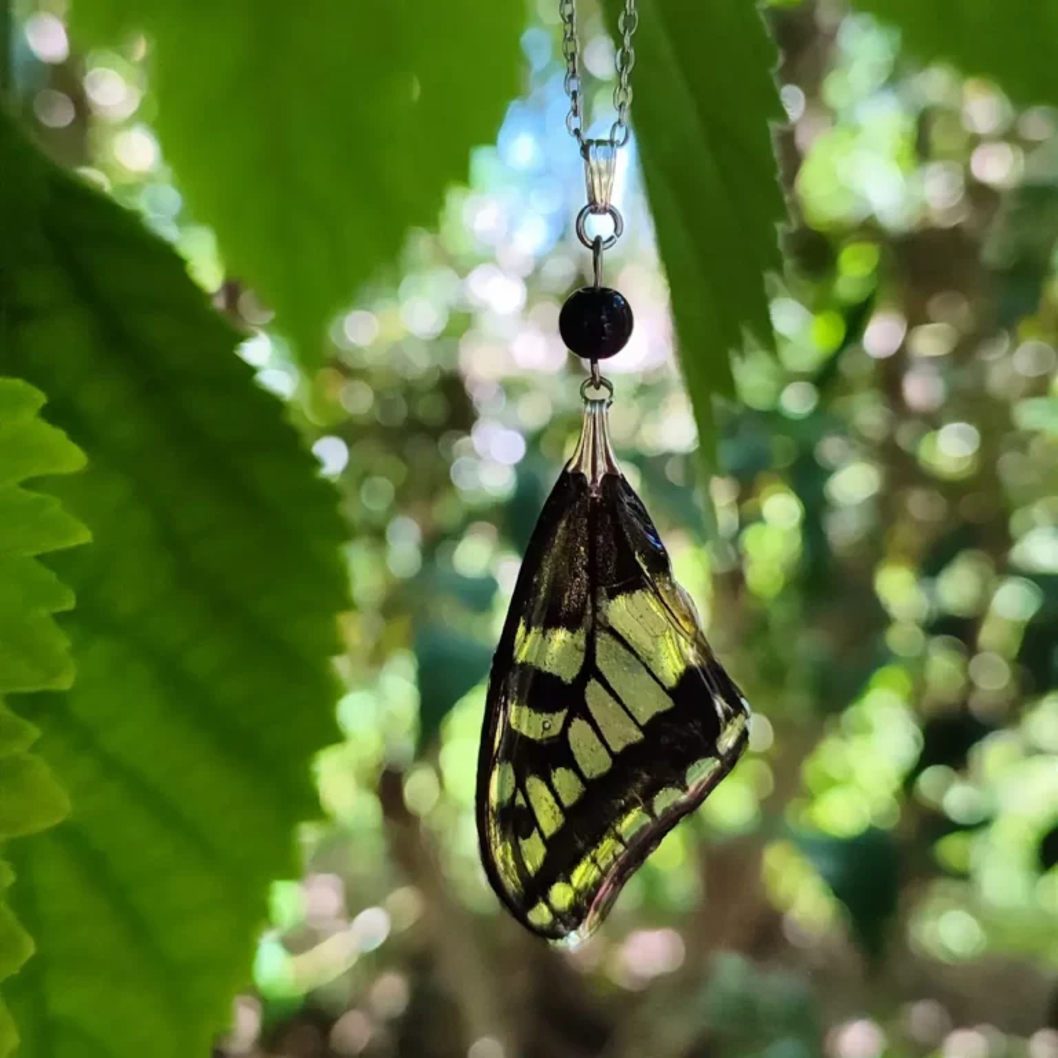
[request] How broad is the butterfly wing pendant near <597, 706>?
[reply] 0.8 inches
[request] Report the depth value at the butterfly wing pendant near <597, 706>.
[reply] 5.1 inches
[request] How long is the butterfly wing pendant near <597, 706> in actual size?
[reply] 1.7 inches
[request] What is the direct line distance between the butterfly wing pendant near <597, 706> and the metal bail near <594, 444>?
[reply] 0.9 inches
